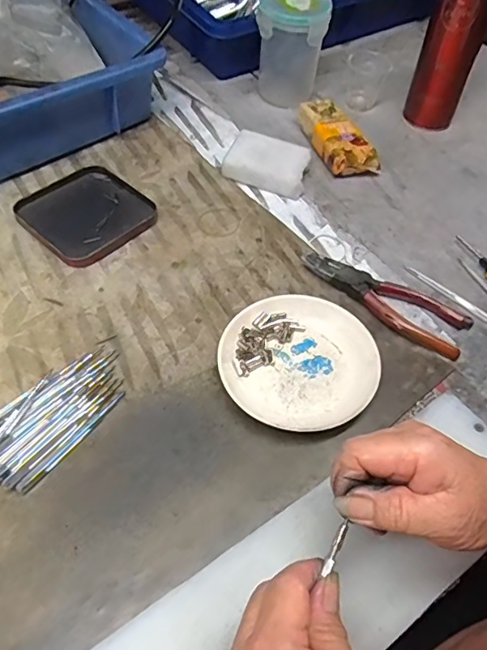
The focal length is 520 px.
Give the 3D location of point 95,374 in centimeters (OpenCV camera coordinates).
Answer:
(-11.0, 3.7, 38.7)

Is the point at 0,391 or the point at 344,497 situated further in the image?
the point at 0,391

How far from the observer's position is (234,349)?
400 mm

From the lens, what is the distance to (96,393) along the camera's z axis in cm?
37.7

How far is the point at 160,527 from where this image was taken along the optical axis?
1.071 ft

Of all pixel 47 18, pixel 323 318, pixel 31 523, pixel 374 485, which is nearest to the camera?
pixel 374 485

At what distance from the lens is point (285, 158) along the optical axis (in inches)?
20.68

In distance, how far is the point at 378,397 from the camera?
0.386m

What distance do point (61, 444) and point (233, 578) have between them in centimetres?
14.4

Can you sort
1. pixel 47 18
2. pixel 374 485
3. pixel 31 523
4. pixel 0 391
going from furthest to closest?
pixel 47 18, pixel 0 391, pixel 31 523, pixel 374 485

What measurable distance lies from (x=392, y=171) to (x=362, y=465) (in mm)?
391

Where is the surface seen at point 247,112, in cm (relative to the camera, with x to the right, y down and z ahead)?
(0.5, -24.8, 61.2)

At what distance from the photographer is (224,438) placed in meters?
0.367

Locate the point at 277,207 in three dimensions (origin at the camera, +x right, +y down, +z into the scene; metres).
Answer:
(0.034, -0.117, 0.516)

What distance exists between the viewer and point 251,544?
0.318m

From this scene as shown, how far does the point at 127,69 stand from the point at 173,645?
0.481 meters

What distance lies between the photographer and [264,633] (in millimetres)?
219

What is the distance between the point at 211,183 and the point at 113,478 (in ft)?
1.025

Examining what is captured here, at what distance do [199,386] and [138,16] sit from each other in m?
0.570

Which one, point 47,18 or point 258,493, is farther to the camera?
point 47,18

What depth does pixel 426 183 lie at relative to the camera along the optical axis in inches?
21.68

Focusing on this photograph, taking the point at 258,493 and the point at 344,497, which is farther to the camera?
the point at 258,493

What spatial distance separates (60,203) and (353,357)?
1.009ft
